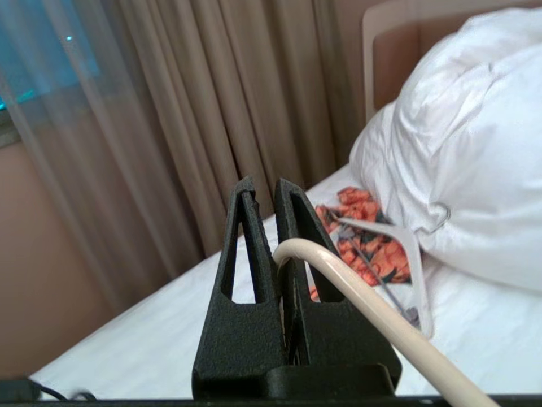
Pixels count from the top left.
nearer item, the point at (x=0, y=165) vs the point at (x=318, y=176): point at (x=0, y=165)
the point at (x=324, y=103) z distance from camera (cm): 205.7
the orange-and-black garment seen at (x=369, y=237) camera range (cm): 100.0
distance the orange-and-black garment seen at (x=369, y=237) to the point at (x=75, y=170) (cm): 118.2
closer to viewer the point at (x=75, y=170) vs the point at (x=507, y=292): point at (x=507, y=292)
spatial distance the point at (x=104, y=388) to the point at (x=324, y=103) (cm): 174.2
